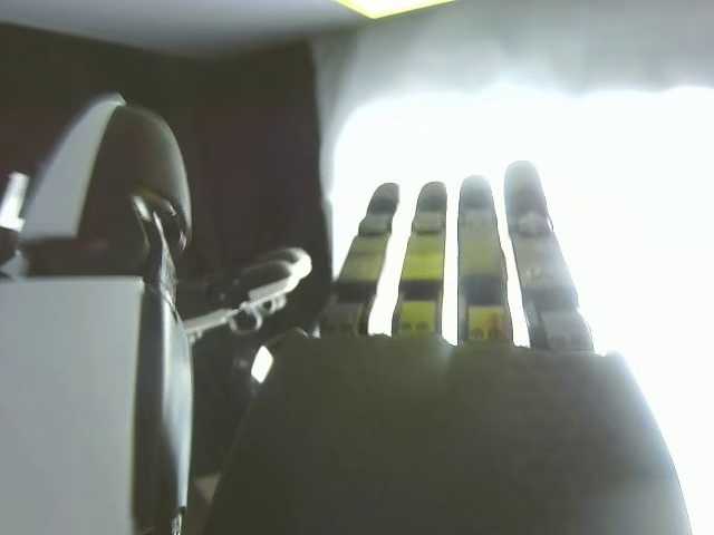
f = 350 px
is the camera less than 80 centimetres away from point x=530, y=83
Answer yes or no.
Yes.

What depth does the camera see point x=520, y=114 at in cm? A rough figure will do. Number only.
39

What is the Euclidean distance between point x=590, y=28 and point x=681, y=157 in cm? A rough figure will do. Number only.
16

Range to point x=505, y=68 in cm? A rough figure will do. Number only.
40

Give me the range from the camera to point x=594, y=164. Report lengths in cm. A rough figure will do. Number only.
36

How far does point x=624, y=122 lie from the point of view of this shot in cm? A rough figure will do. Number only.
34

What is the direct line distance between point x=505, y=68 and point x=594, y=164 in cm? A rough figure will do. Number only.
15

